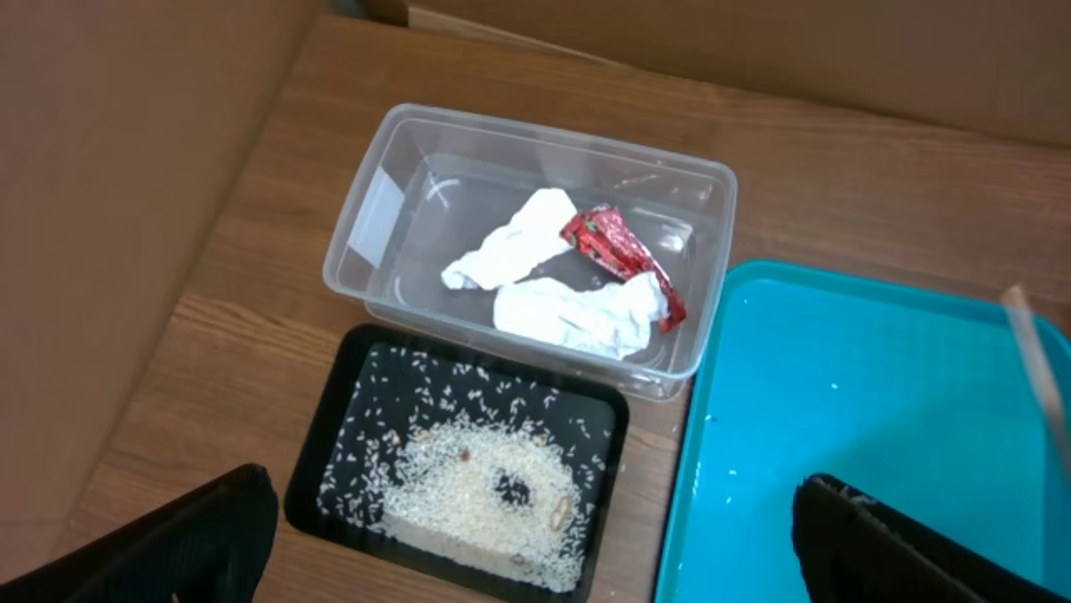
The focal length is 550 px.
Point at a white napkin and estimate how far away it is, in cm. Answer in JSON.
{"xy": [522, 243], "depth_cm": 51.6}
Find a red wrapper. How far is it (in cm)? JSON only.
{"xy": [596, 233], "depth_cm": 50.9}
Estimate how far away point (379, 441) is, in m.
0.507
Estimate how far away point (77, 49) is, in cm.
42.6
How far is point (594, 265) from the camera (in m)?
0.529
